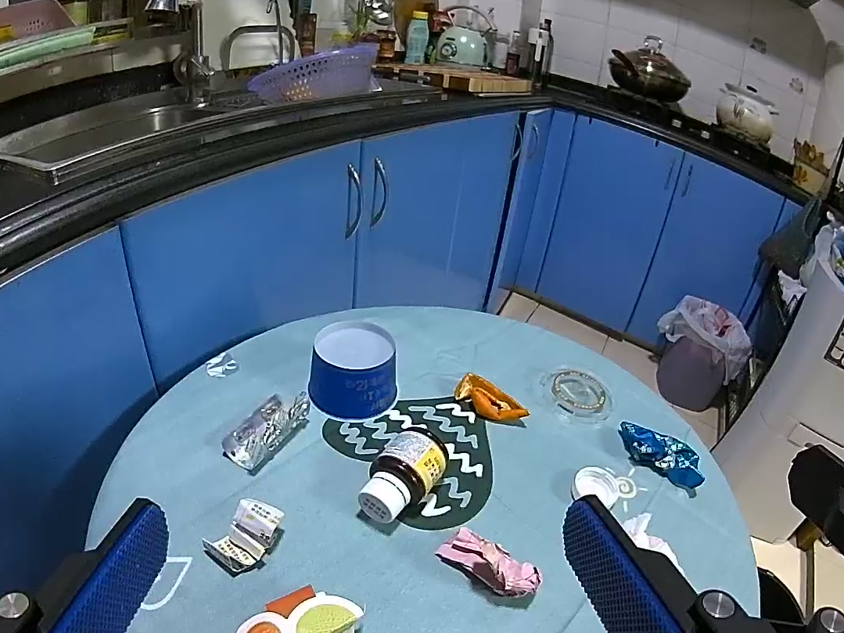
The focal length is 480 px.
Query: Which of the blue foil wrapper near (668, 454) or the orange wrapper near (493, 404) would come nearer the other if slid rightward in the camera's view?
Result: The orange wrapper
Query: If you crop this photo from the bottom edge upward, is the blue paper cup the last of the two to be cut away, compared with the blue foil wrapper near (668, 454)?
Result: Yes
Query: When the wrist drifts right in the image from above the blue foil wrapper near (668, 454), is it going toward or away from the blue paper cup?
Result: Away from
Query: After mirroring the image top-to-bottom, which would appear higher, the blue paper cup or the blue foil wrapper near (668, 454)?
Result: The blue foil wrapper
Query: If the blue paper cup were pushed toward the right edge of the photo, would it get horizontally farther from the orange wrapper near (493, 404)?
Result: No
